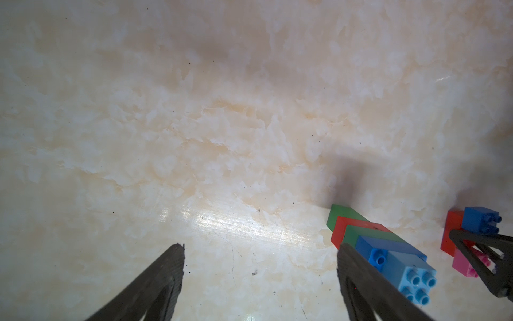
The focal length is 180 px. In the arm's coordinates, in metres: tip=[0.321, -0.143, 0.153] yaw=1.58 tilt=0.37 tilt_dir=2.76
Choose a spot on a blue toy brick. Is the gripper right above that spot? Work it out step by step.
Blue toy brick: at (407, 271)
Going straight down, the gripper lands at: (241, 182)
Error right in the picture ~ 0.129 m
Error up in the picture ~ -0.045 m
Picture right, in the arm's axes = (cos(yaw), sin(yaw)) = (cos(1.58), sin(1.58)) = (-0.009, 1.000)
Picture up, in the arm's axes = (-sin(yaw), cos(yaw)) = (-1.000, -0.009)
Move = error right * picture right + error up * picture up = 0.129 * (-0.009, 1.000) + (-0.045) * (-1.000, -0.009) = (0.044, 0.129) m
New position = tip + move = (0.321, -0.143) + (0.044, 0.129) = (0.365, -0.014) m
Length of the move = sqrt(0.044**2 + 0.129**2) = 0.136 m
Lined up (within 0.02 m)? 0.136 >= 0.02, so no
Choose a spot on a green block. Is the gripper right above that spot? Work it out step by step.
Green block: at (339, 211)
Going straight down, the gripper lands at: (241, 182)
Error right in the picture ~ 0.134 m
Error up in the picture ~ -0.040 m
Picture right, in the arm's axes = (cos(yaw), sin(yaw)) = (cos(1.58), sin(1.58)) = (-0.009, 1.000)
Picture up, in the arm's axes = (-sin(yaw), cos(yaw)) = (-1.000, -0.009)
Move = error right * picture right + error up * picture up = 0.134 * (-0.009, 1.000) + (-0.040) * (-1.000, -0.009) = (0.039, 0.134) m
New position = tip + move = (0.321, -0.143) + (0.039, 0.134) = (0.360, -0.009) m
Length of the move = sqrt(0.039**2 + 0.134**2) = 0.140 m
Lined up (within 0.02 m)? 0.140 >= 0.02, so no
